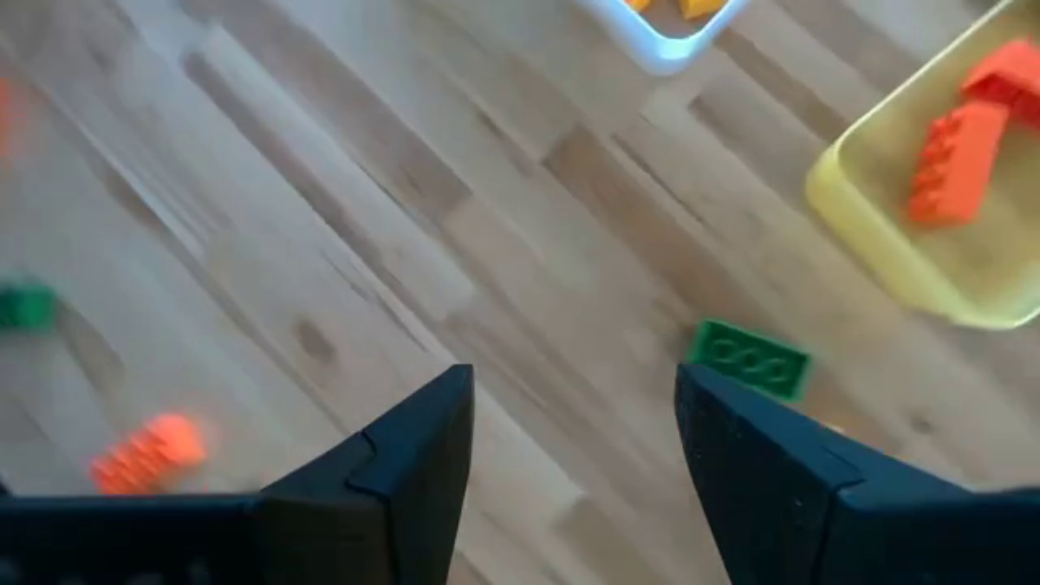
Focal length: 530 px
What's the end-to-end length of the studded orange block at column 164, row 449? Roughly 7.4 cm at its longest.
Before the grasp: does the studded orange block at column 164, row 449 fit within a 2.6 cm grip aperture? No
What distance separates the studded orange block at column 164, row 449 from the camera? Estimated at 35.7 cm.
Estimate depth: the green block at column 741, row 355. It's 32.3 cm away.
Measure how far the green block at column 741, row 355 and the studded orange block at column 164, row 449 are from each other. approx 38.8 cm
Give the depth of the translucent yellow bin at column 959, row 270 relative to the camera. About 32.1 cm.
